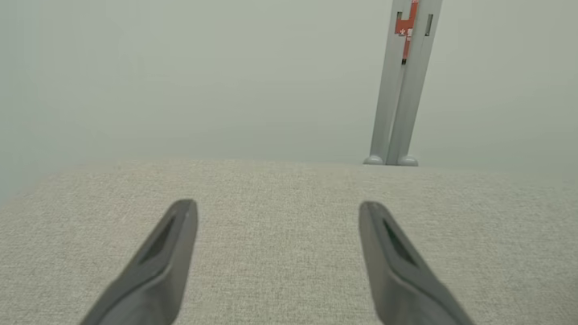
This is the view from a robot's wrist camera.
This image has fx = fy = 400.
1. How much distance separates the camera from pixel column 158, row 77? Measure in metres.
0.705 m
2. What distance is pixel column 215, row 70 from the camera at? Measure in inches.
27.7 in
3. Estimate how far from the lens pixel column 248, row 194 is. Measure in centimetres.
37.8 cm
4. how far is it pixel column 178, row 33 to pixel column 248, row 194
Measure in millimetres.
418 mm
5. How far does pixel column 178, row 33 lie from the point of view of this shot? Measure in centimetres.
67.6 cm
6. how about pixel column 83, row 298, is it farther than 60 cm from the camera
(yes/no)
No
